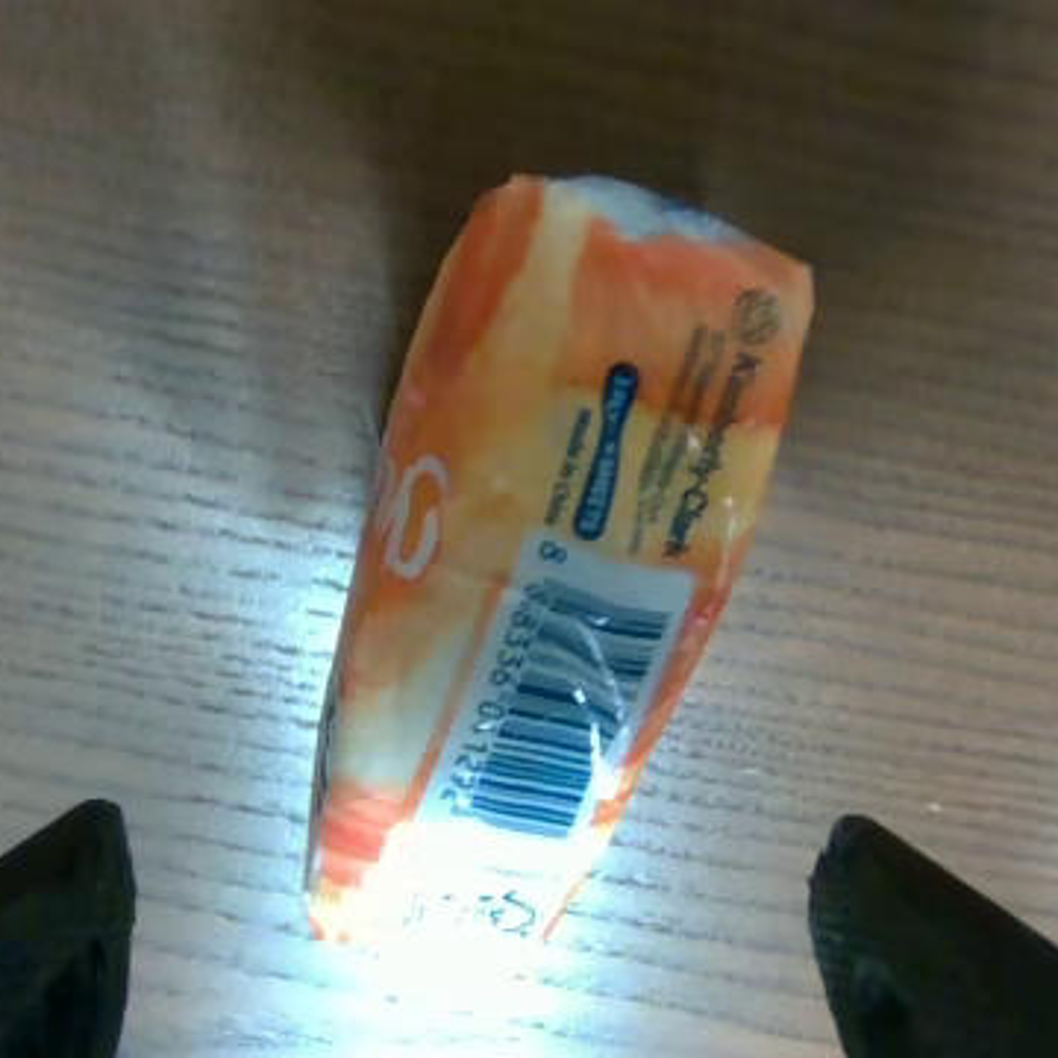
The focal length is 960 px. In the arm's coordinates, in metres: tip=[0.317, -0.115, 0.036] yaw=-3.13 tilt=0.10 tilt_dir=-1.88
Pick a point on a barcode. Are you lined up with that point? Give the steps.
Barcode: at (562, 706)
Spot straight below the gripper: (470, 867)
Offset right in the image ≈ 0.008 m
Offset up in the image ≈ 0.022 m
Image right, in the arm's axes = (cos(yaw), sin(yaw)) = (cos(-3.13), sin(-3.13)) = (-1.000, -0.012)
Image up, in the arm's axes = (-sin(yaw), cos(yaw)) = (0.012, -1.000)
Move = offset right × image right + offset up × image up = 0.008 × (-1.000, -0.012) + 0.022 × (0.012, -1.000) = (-0.008, -0.022) m
Goal = tip + move = (0.317, -0.115) + (-0.008, -0.022) = (0.309, -0.137) m
Distance to move = √((-0.008)² + (-0.022)²) = 0.023 m
Lined up (within 0.02 m)? 0.023 ≥ 0.02, so no
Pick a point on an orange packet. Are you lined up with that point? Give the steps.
Orange packet: at (548, 559)
Spot straight below the gripper: (470, 867)
Offset right in the image ≈ 0.006 m
Offset up in the image ≈ 0.036 m
Image right, in the arm's axes = (cos(yaw), sin(yaw)) = (cos(-3.13), sin(-3.13)) = (-1.000, -0.012)
Image up, in the arm's axes = (-sin(yaw), cos(yaw)) = (0.012, -1.000)
Move = offset right × image right + offset up × image up = 0.006 × (-1.000, -0.012) + 0.036 × (0.012, -1.000) = (-0.006, -0.036) m
Goal = tip + move = (0.317, -0.115) + (-0.006, -0.036) = (0.311, -0.151) m
Distance to move = √((-0.006)² + (-0.036)²) = 0.036 m
Lined up (within 0.02 m)? 0.036 ≥ 0.02, so no
